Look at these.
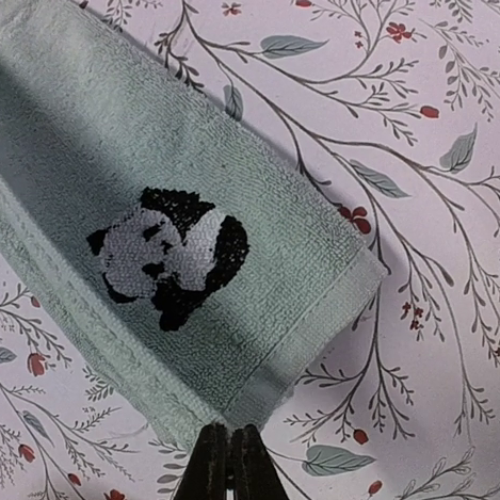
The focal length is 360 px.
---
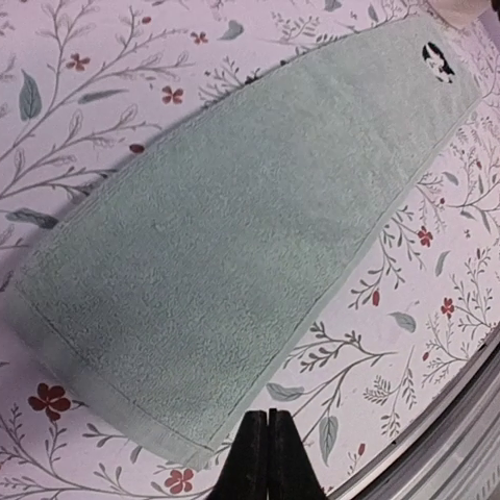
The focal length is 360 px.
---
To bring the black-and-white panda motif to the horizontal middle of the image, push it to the left.
